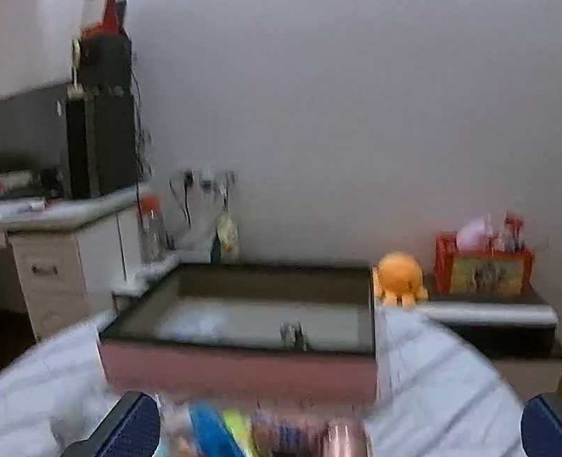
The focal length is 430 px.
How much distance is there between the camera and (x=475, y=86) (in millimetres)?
1371

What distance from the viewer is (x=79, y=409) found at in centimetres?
30.5

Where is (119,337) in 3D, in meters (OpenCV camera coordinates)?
(-0.162, 0.103, 0.400)

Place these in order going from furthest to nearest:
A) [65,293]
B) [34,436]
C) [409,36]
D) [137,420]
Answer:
[409,36]
[65,293]
[34,436]
[137,420]

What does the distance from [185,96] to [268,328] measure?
4.218 feet

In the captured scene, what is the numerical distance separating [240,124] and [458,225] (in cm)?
87.7

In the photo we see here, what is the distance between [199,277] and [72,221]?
2.544ft

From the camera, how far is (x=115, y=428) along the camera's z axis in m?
0.09

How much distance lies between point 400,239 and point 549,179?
620 millimetres

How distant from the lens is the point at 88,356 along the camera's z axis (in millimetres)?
455

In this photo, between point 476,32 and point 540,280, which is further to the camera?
point 540,280

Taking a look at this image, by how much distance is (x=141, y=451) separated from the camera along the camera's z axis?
94 mm

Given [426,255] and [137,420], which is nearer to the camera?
[137,420]

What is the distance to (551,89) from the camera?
4.292 feet

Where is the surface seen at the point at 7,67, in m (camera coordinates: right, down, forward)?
(-1.359, -0.814, 1.719)

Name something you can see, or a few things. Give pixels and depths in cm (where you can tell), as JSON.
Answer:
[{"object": "orange plush", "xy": [401, 277], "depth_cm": 127.6}, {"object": "pink box", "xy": [241, 365], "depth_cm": 38.1}, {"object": "blue case", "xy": [224, 450], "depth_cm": 27.1}, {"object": "low cabinet", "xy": [494, 316], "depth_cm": 116.9}, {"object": "dark hair clip", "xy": [294, 335]}]

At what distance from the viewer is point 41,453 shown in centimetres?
29.1

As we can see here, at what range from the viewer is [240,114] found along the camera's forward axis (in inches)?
61.43
